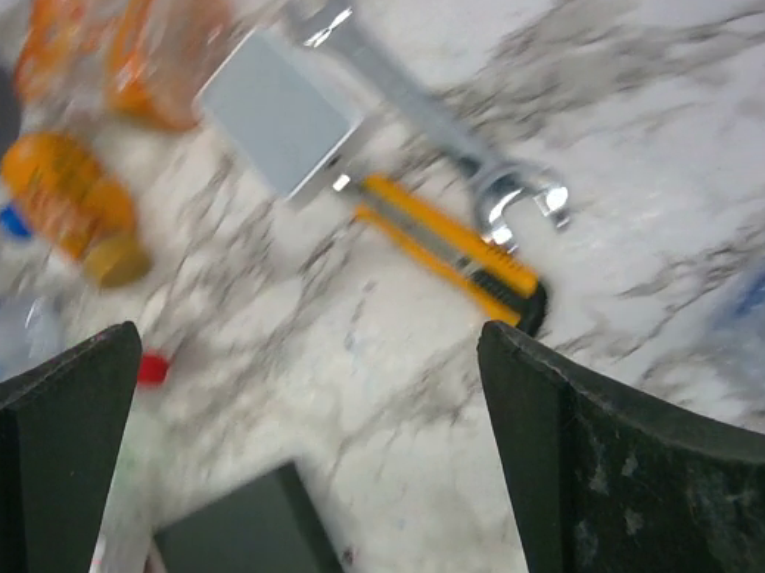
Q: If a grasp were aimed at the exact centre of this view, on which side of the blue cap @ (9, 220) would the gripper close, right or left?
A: Right
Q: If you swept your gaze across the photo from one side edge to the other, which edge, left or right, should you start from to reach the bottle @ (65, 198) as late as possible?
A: Right
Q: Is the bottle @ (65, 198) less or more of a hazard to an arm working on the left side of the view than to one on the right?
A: More
